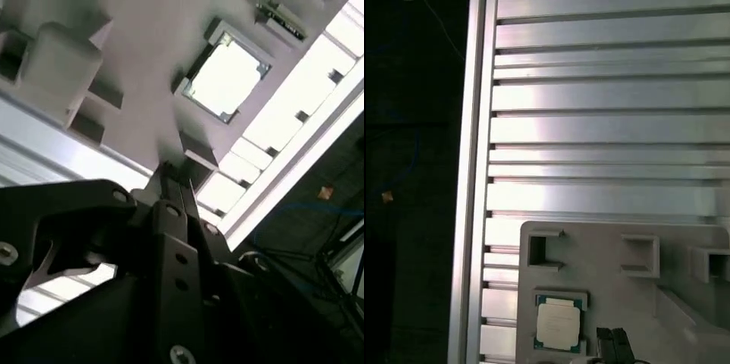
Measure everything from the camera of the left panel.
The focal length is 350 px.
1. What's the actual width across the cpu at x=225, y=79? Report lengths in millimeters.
approx. 44 millimeters
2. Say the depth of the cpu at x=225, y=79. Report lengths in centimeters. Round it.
approx. 27 centimeters
